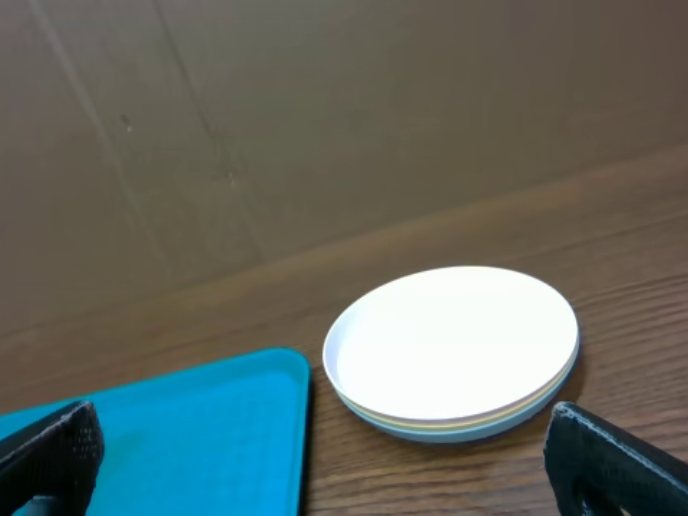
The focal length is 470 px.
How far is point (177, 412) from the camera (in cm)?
41.2
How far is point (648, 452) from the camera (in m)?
0.069
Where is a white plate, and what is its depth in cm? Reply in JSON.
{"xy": [455, 341], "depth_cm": 36.6}
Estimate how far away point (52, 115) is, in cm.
58.8
